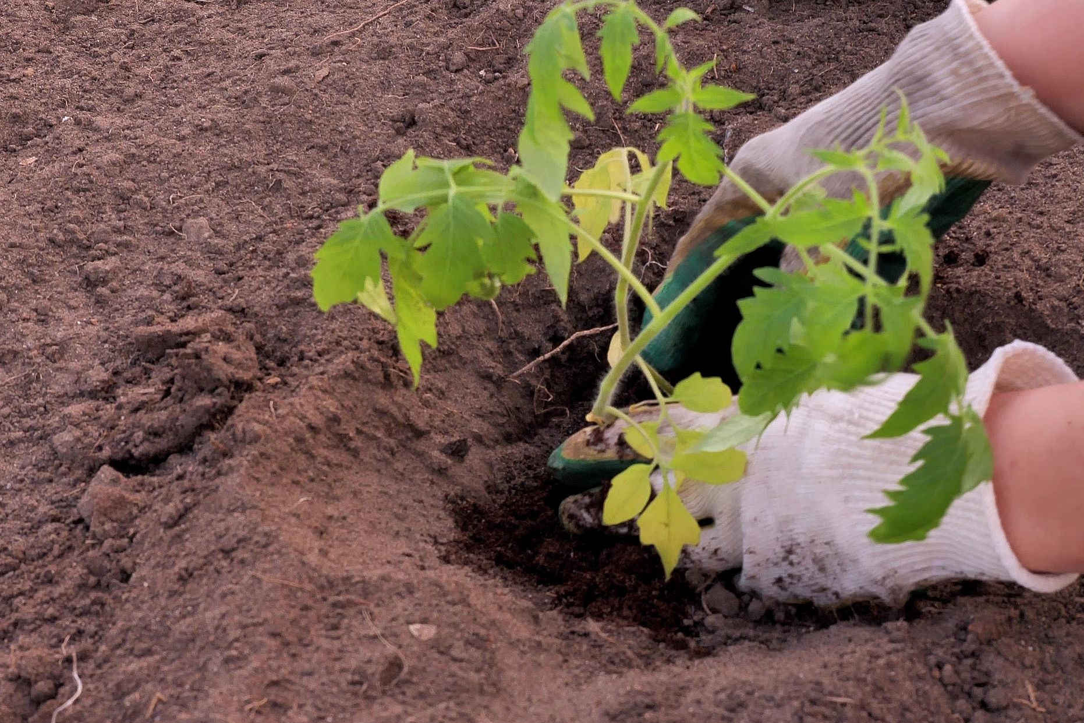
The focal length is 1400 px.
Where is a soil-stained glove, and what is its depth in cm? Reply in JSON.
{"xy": [837, 497], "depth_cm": 53.2}
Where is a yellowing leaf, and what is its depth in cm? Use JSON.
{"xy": [599, 204], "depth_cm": 55.5}
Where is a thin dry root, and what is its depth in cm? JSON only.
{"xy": [51, 718], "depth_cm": 48.8}
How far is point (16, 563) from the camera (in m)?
0.55
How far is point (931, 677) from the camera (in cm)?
51.0
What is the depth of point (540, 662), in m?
0.52
